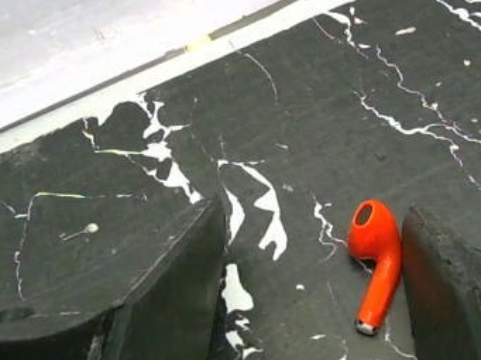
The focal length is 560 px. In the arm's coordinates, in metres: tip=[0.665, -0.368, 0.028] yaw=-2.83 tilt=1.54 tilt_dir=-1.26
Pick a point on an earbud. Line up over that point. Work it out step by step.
Earbud: pixel (373, 228)
Spot straight below the gripper: (314, 232)
Error right in the image ≈ 0.016 m
Error up in the image ≈ -0.005 m
Image right, in the arm's axes = (cos(yaw), sin(yaw)) = (cos(-2.83), sin(-2.83)) = (-0.952, -0.307)
Image up, in the arm's axes = (-sin(yaw), cos(yaw)) = (0.307, -0.952)
Move = error right · image right + error up · image up = 0.016 · (-0.952, -0.307) + (-0.005) · (0.307, -0.952) = (-0.017, 0.000) m
New position = tip + move = (0.665, -0.368) + (-0.017, 0.000) = (0.648, -0.368) m
Distance to move = √((-0.017)² + 0.000²) = 0.017 m
Lined up before the move (within 0.02 m)? 0.017 < 0.02, so yes
